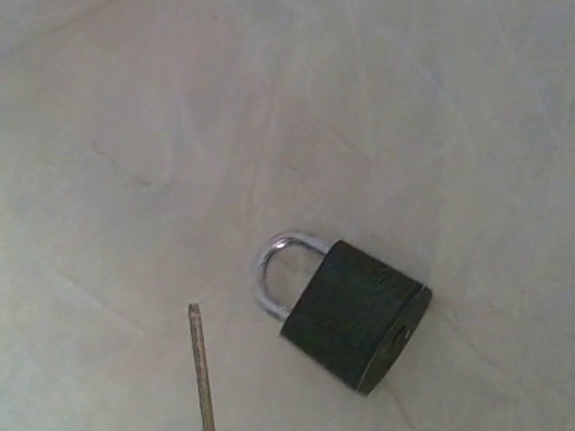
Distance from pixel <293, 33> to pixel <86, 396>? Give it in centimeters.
Somewhere around 15.1 centimeters.

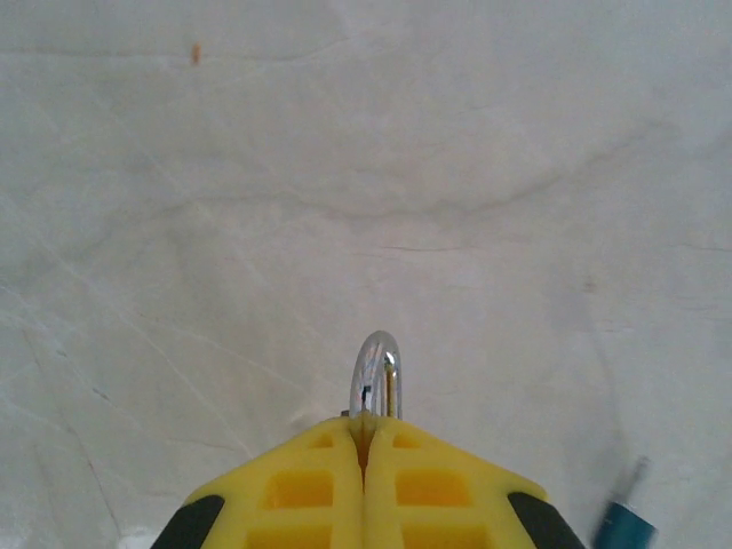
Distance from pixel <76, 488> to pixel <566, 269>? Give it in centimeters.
Somewhere around 19.6 centimeters.

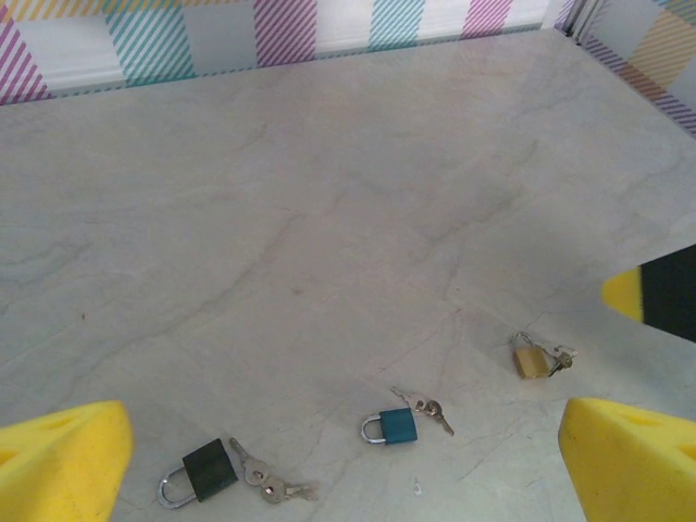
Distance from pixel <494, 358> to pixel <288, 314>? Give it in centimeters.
Somewhere around 18.5 centimeters.

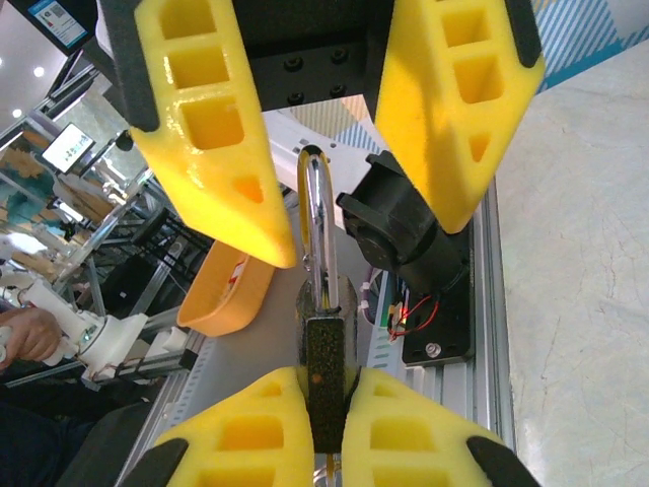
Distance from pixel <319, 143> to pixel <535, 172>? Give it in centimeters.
Somewhere around 24.4 centimeters.

